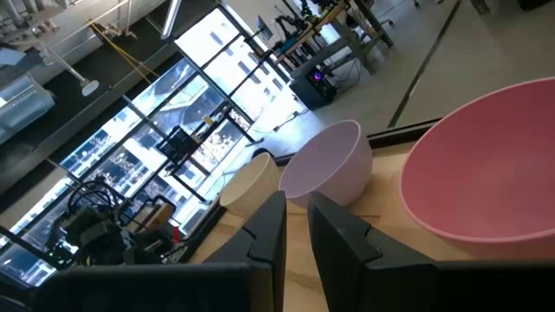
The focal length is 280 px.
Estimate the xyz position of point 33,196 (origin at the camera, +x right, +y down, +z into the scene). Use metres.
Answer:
(-3.402, 0.586, 3.913)

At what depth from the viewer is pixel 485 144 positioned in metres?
0.260

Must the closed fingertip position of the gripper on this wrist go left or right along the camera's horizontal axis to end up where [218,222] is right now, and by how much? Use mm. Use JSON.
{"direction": "left", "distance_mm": 168}

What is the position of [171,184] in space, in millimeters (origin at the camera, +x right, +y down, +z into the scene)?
(-1591, 449, 4282)

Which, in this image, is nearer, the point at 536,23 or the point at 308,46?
the point at 536,23

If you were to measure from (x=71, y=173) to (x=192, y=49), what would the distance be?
2.628 meters

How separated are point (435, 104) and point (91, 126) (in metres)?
4.468

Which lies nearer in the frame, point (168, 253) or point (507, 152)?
point (507, 152)

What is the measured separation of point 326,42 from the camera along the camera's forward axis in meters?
3.433

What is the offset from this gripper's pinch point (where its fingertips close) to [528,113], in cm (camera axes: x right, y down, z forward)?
(19.5, -5.1, 11.7)

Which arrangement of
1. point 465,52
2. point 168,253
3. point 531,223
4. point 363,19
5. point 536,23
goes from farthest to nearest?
point 363,19
point 465,52
point 536,23
point 168,253
point 531,223

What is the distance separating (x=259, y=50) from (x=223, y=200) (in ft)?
14.364

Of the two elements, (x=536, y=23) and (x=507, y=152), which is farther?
(x=536, y=23)

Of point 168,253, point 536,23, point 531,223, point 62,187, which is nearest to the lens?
point 531,223

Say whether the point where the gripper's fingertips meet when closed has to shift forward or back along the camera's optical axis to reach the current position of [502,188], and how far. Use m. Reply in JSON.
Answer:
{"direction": "forward", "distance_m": 0.136}

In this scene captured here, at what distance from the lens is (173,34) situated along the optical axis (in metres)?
4.575

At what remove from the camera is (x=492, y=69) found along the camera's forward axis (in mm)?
1782

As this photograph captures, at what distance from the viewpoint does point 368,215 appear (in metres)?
0.364

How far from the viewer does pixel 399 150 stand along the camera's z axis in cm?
41.4

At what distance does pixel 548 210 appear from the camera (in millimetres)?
211

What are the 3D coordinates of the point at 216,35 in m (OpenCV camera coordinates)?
(-1.009, -2.008, 4.758)

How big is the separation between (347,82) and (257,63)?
6.184 feet

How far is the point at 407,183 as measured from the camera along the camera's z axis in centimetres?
25.2

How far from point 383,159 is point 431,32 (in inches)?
122.06

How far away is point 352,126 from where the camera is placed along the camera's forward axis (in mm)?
406

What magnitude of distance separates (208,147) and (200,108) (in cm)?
69.4

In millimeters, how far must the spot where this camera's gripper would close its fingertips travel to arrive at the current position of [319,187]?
240
